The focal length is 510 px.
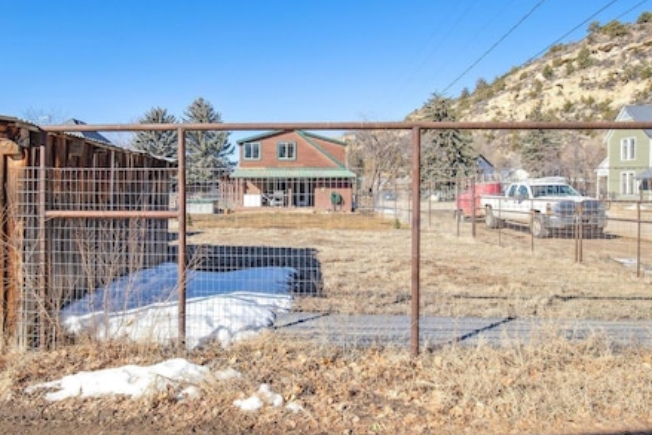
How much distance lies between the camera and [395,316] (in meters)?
6.69

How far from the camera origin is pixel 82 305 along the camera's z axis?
5.78m

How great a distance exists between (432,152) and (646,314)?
34.9 m

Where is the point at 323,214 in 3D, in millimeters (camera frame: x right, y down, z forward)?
(-65, -54, 7658)

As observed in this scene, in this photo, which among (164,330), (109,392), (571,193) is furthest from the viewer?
(571,193)

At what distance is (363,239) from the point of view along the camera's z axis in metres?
16.5

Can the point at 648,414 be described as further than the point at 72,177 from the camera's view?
No

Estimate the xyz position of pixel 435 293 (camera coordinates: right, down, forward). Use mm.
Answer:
(1738, 1204, 8559)

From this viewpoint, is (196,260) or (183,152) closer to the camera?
(183,152)

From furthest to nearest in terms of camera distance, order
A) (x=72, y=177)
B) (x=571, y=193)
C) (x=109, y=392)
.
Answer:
(x=571, y=193) > (x=72, y=177) > (x=109, y=392)

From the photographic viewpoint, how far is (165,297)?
6.20 metres

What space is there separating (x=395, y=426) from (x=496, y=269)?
8114 millimetres

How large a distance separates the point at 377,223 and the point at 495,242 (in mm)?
6438

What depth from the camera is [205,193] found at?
5.69m

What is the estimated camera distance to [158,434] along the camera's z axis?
11.7 feet

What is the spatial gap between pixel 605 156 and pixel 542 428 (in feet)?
180

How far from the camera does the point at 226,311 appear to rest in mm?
6167

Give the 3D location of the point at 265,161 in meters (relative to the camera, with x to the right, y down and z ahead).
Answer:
(-4.69, -4.31, 38.20)

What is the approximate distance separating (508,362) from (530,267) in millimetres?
6950

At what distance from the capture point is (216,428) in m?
3.70

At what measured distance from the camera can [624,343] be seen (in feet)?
18.8

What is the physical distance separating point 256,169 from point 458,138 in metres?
16.7

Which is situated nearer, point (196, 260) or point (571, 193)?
point (196, 260)
